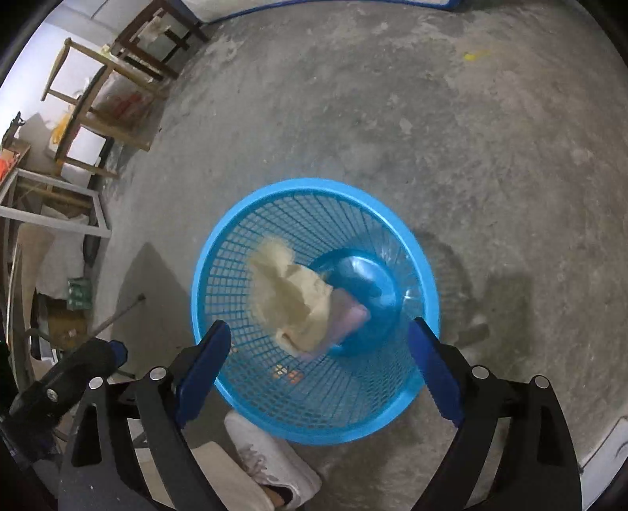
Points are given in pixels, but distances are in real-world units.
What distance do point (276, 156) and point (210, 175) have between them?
0.696 feet

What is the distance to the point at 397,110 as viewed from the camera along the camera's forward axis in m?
0.437

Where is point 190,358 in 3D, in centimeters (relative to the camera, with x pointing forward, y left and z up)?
(8.4, 5.1, -4.2)

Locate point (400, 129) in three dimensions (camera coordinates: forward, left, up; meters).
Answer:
(0.433, -0.177, 0.262)

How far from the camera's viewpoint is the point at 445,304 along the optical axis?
37.6 cm

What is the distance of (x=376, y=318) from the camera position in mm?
359

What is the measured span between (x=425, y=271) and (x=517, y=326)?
13.01 inches

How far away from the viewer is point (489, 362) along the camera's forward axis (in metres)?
0.331

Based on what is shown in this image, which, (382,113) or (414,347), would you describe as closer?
(414,347)

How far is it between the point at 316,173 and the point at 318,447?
1.999ft

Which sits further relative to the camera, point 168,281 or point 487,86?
point 168,281

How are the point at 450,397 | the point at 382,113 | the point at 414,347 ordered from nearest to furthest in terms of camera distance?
1. the point at 450,397
2. the point at 414,347
3. the point at 382,113

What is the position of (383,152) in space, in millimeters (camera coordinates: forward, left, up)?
(442, -137, 207)

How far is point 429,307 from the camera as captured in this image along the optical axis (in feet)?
0.623

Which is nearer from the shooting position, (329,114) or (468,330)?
(468,330)

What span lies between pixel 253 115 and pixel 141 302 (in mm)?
708

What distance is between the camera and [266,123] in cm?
55.8

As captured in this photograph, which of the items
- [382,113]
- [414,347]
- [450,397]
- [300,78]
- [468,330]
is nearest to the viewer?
[450,397]

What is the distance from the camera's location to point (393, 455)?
370 mm

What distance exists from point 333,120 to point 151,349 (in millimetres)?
881

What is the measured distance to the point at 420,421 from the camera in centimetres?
36.4

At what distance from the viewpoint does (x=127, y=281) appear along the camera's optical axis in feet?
2.427

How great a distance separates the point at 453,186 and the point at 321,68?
1.550 feet
